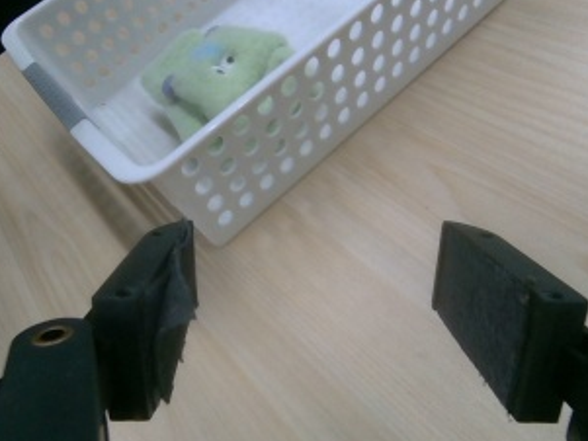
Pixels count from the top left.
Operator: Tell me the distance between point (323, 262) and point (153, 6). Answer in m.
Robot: approx. 0.253 meters
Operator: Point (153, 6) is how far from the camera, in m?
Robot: approx. 0.331 meters
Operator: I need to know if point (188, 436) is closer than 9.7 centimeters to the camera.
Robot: nope
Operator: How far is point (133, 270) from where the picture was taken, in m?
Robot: approx. 0.076 meters
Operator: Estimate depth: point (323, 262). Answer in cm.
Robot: approx. 22.5 centimeters
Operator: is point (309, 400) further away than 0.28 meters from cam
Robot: nope
